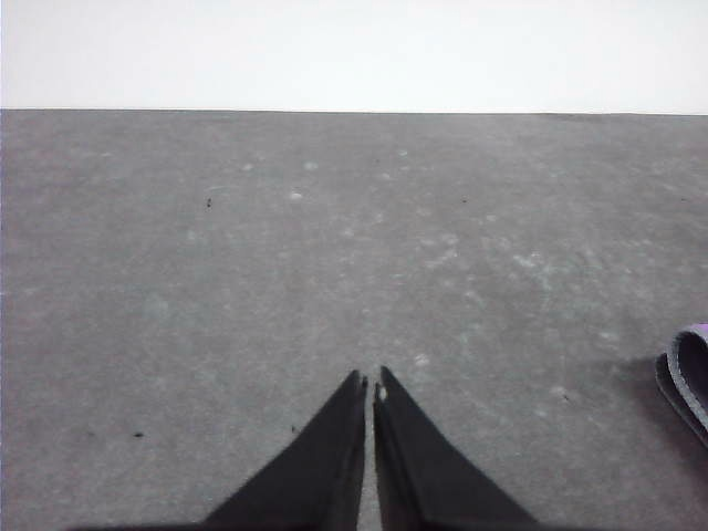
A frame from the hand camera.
camera-to-surface at (445, 202) distance - 48.1 cm
the surface at (607, 106) depth estimate - 75.4 cm
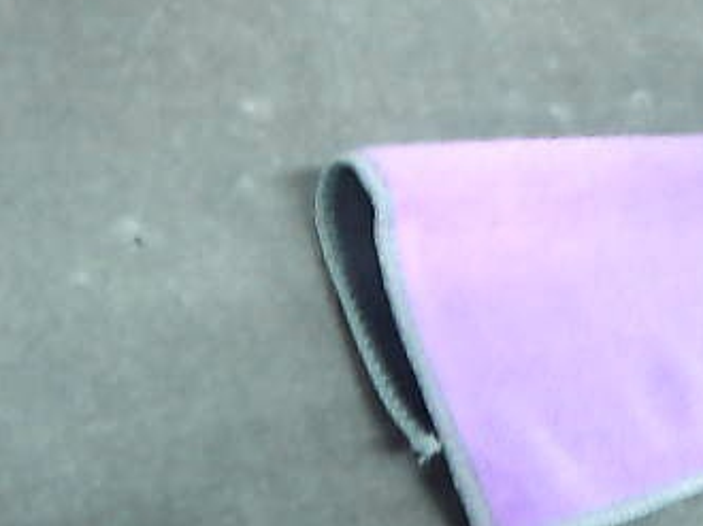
camera-to-surface at (674, 41) distance - 44.5 cm
the surface at (201, 488) depth estimate - 25.6 cm
